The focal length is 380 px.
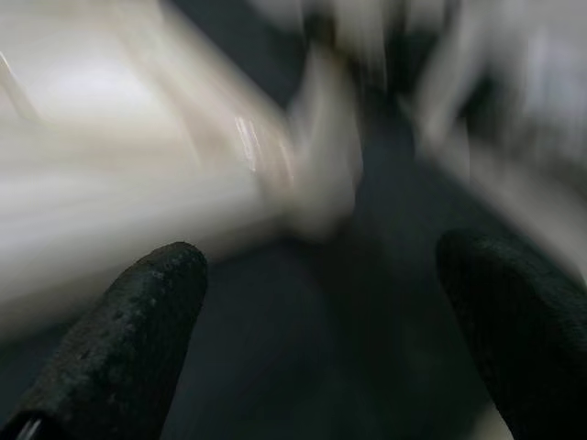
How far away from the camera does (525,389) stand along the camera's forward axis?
6.7 centimetres

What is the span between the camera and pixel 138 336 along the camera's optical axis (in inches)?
2.48

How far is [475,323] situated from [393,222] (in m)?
0.301

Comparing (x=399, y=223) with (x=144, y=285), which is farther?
(x=399, y=223)

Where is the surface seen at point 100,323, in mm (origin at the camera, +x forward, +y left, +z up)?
(62, 32, -17)

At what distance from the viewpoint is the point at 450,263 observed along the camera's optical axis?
0.309 ft

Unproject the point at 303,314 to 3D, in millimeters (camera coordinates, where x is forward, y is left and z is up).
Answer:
(260, -5, -66)

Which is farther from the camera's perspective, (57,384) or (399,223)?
(399,223)

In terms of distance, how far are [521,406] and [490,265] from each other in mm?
27

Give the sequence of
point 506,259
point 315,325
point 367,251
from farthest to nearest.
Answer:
point 367,251 > point 315,325 > point 506,259

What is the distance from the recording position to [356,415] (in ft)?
0.740

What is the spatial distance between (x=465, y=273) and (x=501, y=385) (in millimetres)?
25

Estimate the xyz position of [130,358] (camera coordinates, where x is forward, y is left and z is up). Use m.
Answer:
(0.061, 0.027, -0.023)

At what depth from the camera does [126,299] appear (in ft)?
0.220

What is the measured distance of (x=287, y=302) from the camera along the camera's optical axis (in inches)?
10.31

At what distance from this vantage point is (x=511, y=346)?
0.072 meters

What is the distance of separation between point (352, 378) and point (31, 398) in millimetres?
217

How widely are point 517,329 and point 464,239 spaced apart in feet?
0.088

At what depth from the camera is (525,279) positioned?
7.0cm

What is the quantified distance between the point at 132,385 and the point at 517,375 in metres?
0.069

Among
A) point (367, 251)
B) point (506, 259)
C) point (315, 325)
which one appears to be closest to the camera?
point (506, 259)

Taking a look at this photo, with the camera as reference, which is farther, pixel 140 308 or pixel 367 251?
pixel 367 251

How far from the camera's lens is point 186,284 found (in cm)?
8.7
